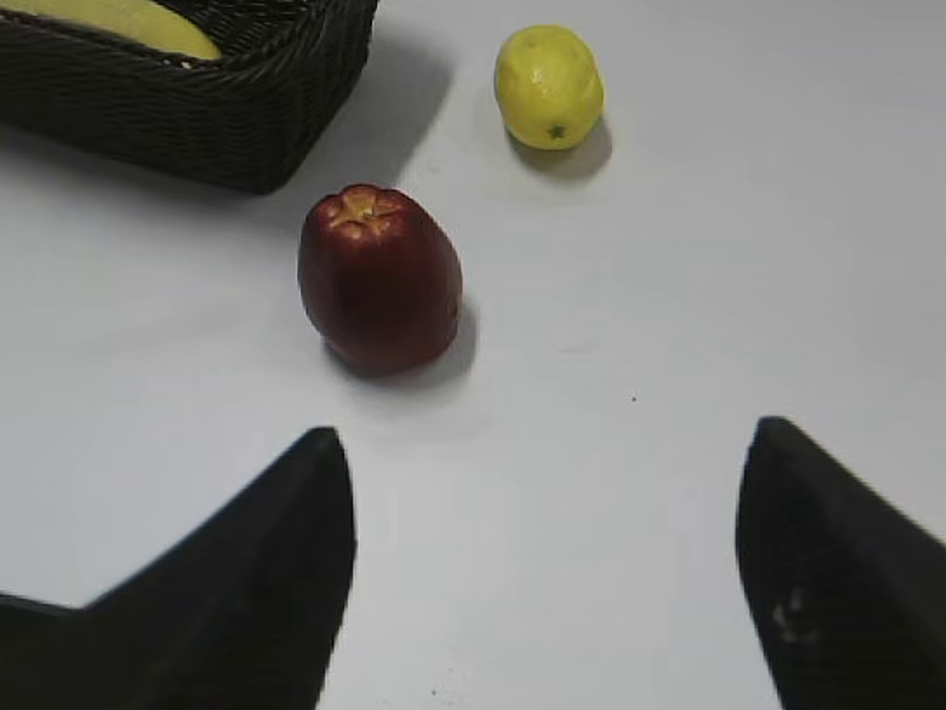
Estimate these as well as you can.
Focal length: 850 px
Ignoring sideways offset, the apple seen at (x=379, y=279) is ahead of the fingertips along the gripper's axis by 9.6 inches.
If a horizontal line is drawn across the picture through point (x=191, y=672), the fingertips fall above it.
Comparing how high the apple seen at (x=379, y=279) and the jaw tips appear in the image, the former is higher.
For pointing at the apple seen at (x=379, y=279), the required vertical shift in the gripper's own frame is down.
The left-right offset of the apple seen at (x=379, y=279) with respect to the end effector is 2.7 inches to the left.
